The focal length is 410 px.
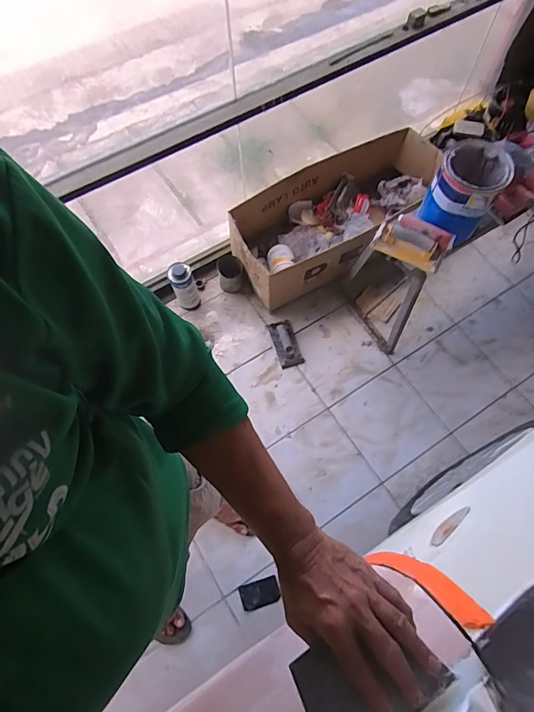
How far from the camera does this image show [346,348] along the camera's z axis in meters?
1.535

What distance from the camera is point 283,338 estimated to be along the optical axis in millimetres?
1510

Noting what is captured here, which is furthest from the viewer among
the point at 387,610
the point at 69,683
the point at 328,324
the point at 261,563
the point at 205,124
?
the point at 328,324

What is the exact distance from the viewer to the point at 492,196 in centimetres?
98.9

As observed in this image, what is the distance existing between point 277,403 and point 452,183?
2.766 ft

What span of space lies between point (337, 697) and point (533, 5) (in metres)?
2.397

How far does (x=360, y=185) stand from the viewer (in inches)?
65.42

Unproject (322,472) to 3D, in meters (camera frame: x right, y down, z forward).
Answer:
(0.180, 0.379, 1.342)

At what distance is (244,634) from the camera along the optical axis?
46.29 inches

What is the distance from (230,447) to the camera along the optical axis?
41.5cm

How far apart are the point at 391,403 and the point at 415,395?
0.089m

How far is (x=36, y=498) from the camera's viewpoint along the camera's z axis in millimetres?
223

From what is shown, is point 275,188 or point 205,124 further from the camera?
point 275,188

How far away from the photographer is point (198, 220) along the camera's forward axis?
97.37 inches

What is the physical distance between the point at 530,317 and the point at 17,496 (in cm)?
176.6

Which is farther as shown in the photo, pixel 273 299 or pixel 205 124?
pixel 273 299

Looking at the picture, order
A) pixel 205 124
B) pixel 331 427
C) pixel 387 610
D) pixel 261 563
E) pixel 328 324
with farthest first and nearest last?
1. pixel 328 324
2. pixel 331 427
3. pixel 261 563
4. pixel 205 124
5. pixel 387 610

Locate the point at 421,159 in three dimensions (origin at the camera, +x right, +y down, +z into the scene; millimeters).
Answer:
(579, -739, 1546)

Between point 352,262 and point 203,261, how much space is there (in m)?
0.569

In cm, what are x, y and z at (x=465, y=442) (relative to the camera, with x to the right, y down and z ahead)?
(67.0, 29.2, 138.8)

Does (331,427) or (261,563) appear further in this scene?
(331,427)

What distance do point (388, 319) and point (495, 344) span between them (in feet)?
1.395

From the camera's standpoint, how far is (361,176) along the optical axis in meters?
1.643
